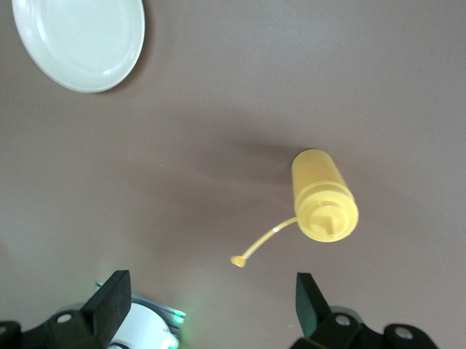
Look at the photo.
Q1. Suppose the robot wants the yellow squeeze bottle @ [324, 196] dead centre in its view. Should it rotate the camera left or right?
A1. right

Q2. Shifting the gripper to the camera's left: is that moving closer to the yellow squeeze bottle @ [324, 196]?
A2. no

